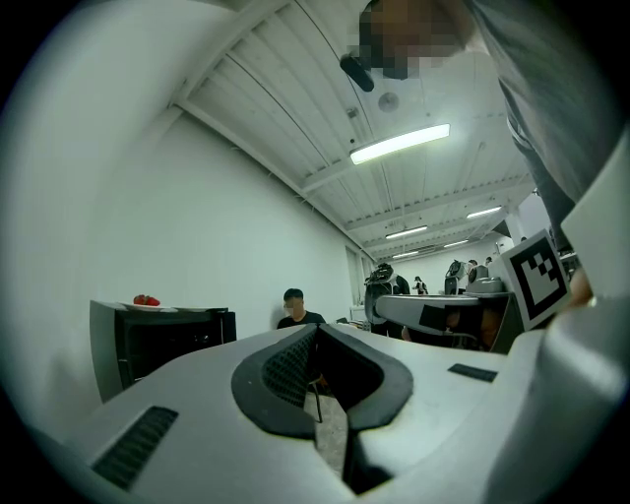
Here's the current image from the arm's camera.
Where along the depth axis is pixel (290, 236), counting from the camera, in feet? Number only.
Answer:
6.4
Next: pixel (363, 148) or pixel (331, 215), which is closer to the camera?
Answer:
pixel (363, 148)
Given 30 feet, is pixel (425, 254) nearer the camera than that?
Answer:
yes
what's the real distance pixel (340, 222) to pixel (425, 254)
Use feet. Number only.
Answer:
10.3
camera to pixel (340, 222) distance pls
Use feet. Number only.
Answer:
10.1
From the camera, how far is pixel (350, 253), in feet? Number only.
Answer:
13.1
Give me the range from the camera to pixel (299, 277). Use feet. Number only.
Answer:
6.4
